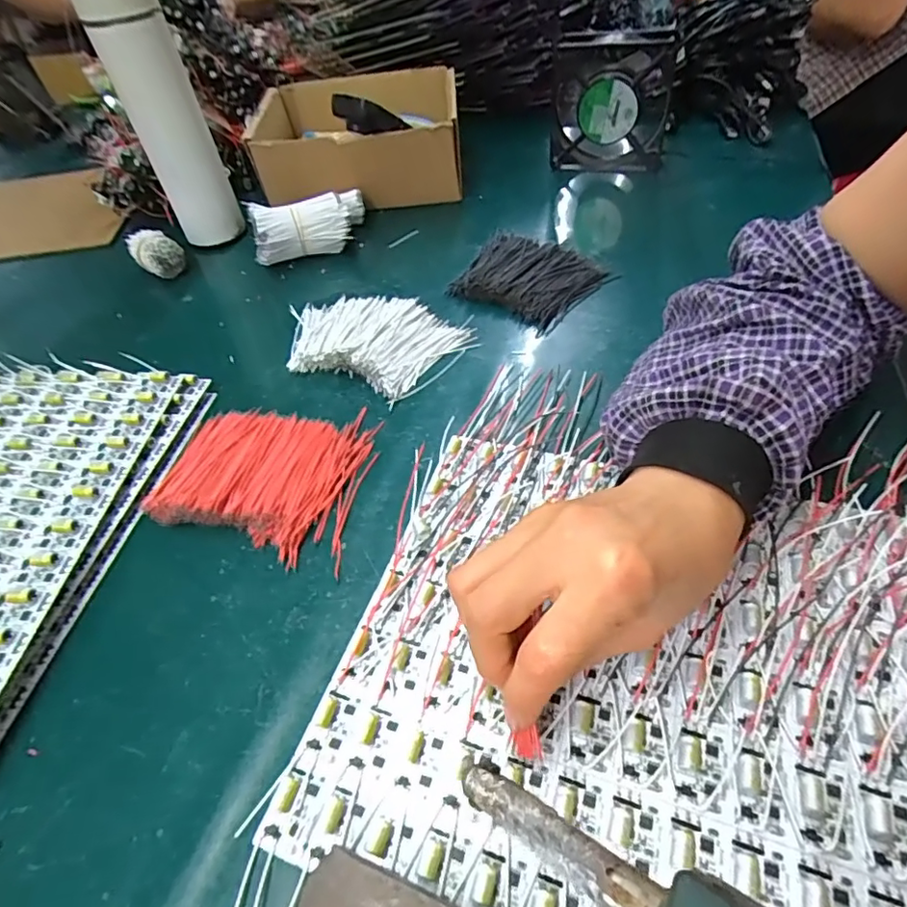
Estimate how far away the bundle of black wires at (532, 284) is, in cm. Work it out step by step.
Opposite edges: (449, 292), (614, 277)
Real size ≈ 14.6 cm
Apparent size = √((614 − 449)² + (292 − 277)²) = 166 px
Focal length ≈ 550 px
Depth = focal length × real size ÷ apparent size = 550 × 14.6 ÷ 166 = 48.4 cm
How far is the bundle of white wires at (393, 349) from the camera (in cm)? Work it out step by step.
Opposite edges: (291, 309), (444, 357)
Real size ≈ 13.1 cm
Apparent size = √((444 − 291)² + (357 − 309)²) = 160 px
Depth = focal length × real size ÷ apparent size = 550 × 13.1 ÷ 160 = 45.0 cm
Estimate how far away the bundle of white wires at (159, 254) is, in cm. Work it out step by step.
Opposite edges: (128, 234), (183, 272)
Real size ≈ 6.8 cm
Apparent size = √((183 − 128)² + (272 − 234)²) = 67 px
Depth = focal length × real size ÷ apparent size = 550 × 6.8 ÷ 67 = 55.8 cm
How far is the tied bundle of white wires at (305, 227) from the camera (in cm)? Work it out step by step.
Opposite edges: (253, 234), (364, 220)
Real size ≈ 11.3 cm
Apparent size = √((364 − 253)² + (234 − 220)²) = 112 px
Depth = focal length × real size ÷ apparent size = 550 × 11.3 ÷ 112 = 55.5 cm
